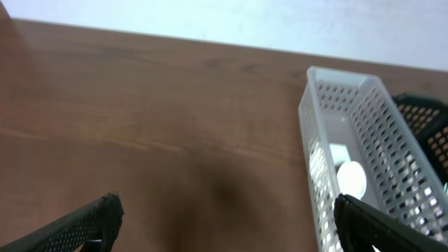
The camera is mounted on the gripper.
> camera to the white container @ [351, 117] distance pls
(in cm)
43.6cm
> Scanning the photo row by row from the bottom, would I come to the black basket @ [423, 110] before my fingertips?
no
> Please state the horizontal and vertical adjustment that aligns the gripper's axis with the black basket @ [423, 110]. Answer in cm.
right by 33.4cm, down by 7.1cm
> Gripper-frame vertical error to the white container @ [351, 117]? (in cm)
down by 10.5cm
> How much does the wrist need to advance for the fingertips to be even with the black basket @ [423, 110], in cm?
28.2cm
